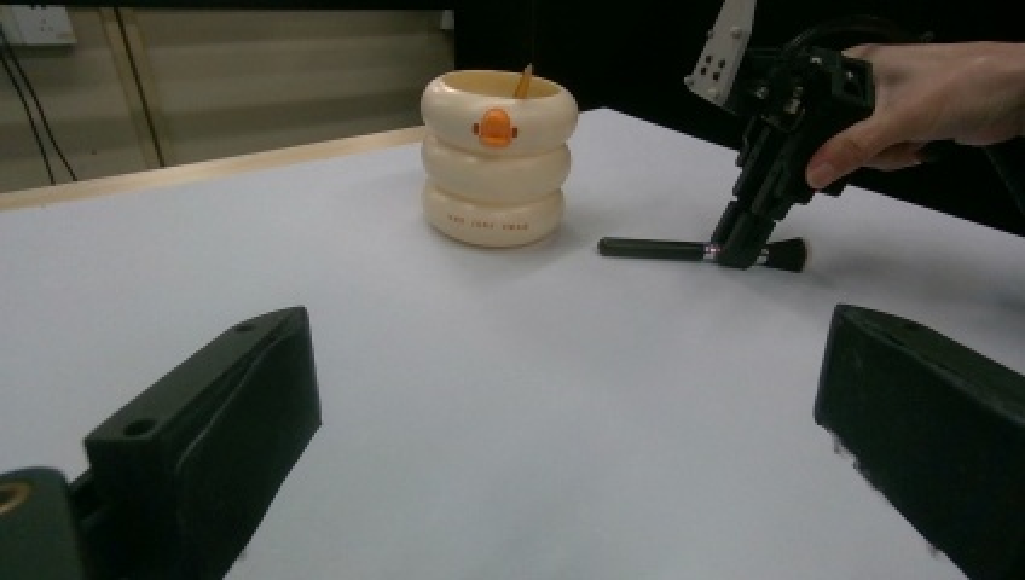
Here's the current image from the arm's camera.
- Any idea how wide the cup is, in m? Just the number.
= 0.097
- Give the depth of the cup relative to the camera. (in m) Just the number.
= 0.303
